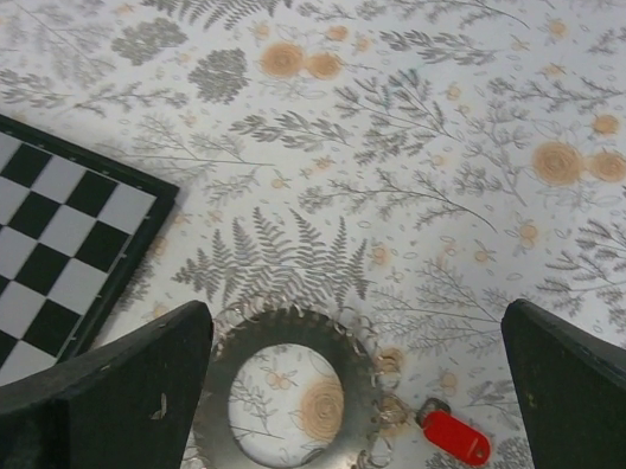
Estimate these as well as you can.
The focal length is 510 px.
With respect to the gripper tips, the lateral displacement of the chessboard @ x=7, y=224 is two hundred eighty-nine millimetres to the left.
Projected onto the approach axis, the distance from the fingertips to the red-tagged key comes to forty-six millimetres.
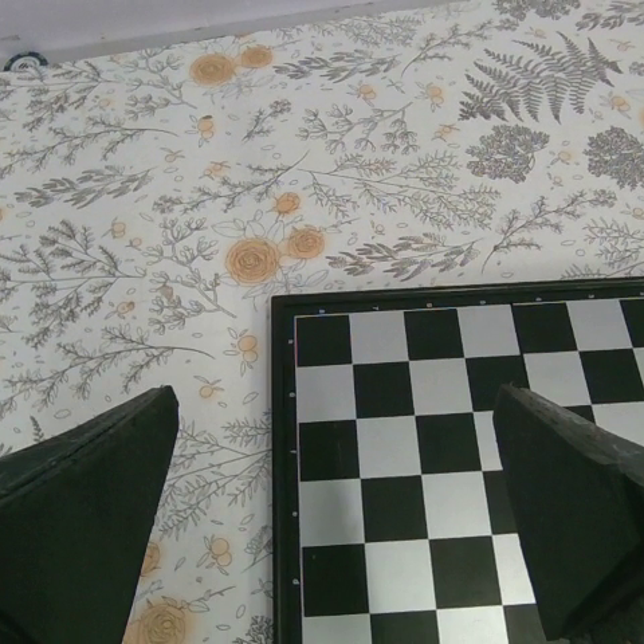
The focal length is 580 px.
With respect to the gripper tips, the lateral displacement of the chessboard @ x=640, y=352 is one hundred ninety-two millimetres to the right.
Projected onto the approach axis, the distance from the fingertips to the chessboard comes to one hundred forty-one millimetres.
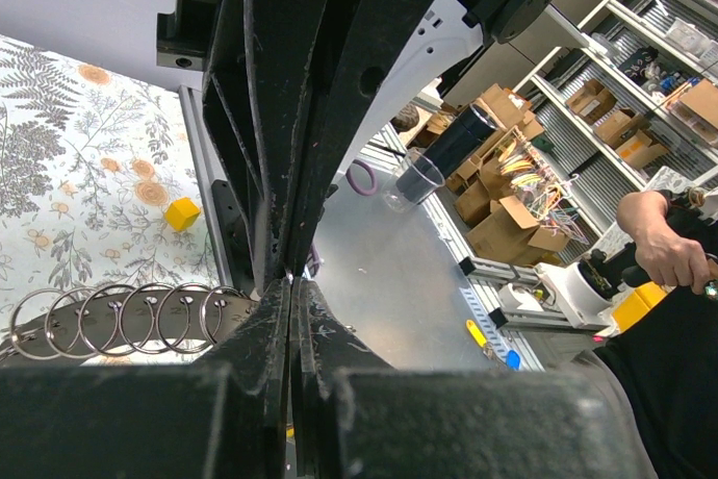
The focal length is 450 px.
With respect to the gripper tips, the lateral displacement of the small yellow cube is one hundred thirty-one millimetres to the left.
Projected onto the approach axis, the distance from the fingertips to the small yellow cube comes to two hundred fifty-four millimetres.
